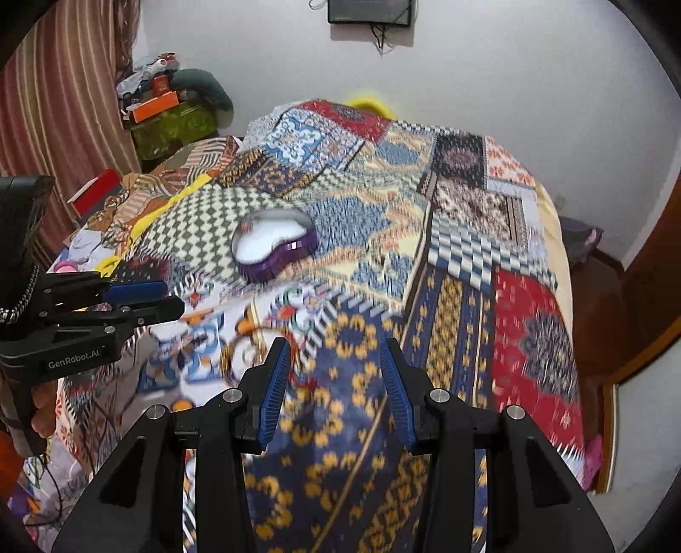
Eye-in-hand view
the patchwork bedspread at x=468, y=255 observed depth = 27.6 centimetres.
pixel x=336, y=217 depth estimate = 34.2 centimetres.
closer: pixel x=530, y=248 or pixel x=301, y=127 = Pixel x=530, y=248.
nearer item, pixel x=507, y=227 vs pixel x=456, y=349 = Pixel x=456, y=349.
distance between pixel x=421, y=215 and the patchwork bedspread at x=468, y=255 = 8.7 centimetres.
